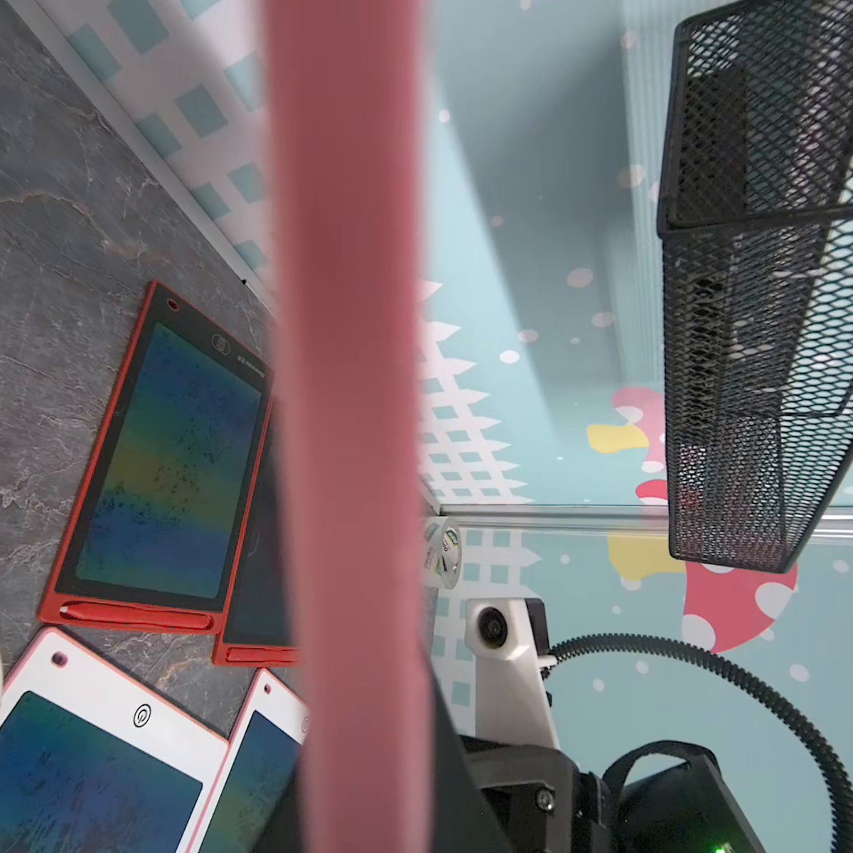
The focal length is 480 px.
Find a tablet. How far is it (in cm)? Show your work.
Pixel: (148, 549)
Edges: (127, 628), (220, 327)
Span in the image = √((220 - 127)² + (628 - 327)²) = 315 px
True span ≈ 23.2 cm
Depth = focal length × true span / span in the image = 480 × 23.2 / 315 = 35.4 cm
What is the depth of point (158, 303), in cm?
36.7
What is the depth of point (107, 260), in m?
0.332
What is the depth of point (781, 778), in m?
0.567
